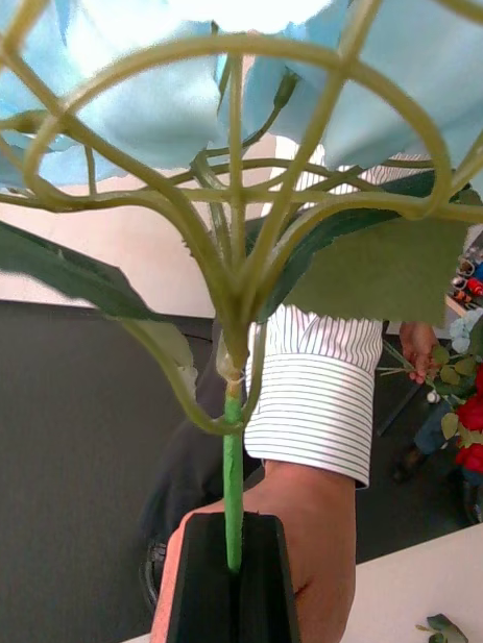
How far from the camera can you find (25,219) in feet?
5.302

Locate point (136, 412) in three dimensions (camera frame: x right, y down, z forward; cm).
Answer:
(-41.5, 35.8, 160.6)

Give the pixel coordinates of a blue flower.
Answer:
(239, 123)

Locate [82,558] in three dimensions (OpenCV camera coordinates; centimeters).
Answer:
(-43.4, 65.0, 110.5)

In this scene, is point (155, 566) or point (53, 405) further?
point (53, 405)

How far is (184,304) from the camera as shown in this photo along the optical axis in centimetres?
231.0

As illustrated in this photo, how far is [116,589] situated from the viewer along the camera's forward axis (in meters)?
1.070

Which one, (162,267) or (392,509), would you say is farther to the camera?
(162,267)

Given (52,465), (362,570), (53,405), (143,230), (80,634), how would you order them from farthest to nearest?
1. (143,230)
2. (53,405)
3. (52,465)
4. (80,634)
5. (362,570)

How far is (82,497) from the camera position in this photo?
1.245 meters

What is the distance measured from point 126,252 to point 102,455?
952mm

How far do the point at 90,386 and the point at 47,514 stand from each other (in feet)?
1.798

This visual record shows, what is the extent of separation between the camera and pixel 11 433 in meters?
1.333

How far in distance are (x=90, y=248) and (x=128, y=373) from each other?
588 millimetres

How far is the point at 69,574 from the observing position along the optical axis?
1058mm

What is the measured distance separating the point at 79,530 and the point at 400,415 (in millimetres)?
1622

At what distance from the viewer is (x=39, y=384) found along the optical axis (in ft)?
5.041

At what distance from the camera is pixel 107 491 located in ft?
4.233
